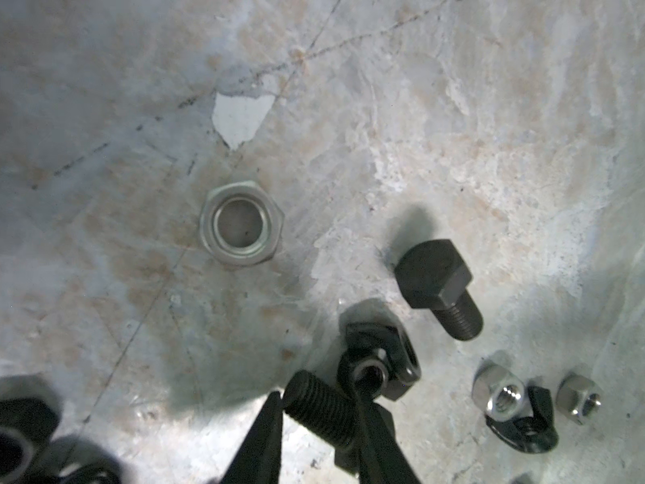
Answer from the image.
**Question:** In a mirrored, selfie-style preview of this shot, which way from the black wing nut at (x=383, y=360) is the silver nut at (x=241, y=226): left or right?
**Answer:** Right

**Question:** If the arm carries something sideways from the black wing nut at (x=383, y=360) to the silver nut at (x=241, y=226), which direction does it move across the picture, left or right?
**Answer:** Left

